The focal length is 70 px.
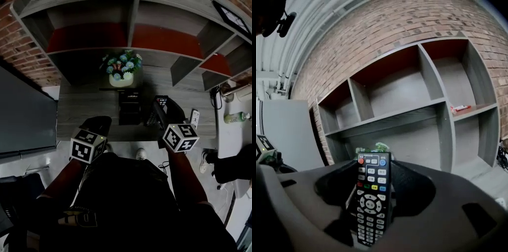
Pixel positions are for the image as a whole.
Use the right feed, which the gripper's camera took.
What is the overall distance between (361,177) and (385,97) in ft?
1.187

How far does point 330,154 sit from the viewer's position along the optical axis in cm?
39.7

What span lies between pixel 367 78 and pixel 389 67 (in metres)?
0.120

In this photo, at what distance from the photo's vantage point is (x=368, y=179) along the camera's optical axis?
8.7 cm

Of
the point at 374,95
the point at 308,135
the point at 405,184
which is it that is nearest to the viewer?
the point at 405,184

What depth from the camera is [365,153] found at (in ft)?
0.326

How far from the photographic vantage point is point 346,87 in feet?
1.099

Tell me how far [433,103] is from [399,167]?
0.211 meters

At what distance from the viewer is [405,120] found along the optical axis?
0.343 metres

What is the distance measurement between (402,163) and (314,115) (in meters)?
0.996

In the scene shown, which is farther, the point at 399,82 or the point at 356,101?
the point at 399,82

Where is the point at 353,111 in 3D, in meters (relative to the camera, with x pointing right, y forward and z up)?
(-0.181, 0.452, 0.098)

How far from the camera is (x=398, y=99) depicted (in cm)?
35.6

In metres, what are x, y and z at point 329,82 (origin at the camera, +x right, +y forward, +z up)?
(-0.457, 0.505, 0.385)

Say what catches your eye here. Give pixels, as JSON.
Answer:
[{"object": "black remote control", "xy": [371, 196]}]

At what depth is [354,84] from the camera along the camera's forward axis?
299 millimetres

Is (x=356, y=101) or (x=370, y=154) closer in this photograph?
(x=370, y=154)

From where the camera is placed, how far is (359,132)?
438mm
